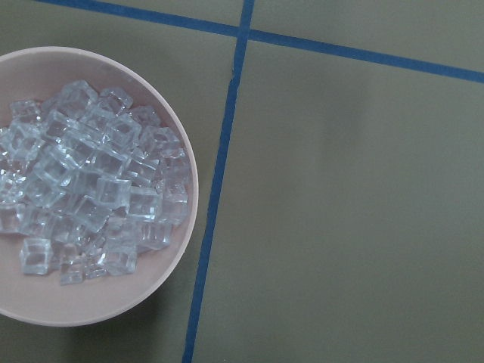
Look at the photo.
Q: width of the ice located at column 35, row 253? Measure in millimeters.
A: 27
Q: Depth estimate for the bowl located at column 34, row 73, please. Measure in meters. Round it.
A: 0.27
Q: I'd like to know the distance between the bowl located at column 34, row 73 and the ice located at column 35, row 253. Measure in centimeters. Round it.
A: 15
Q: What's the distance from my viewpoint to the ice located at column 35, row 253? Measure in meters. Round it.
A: 0.30
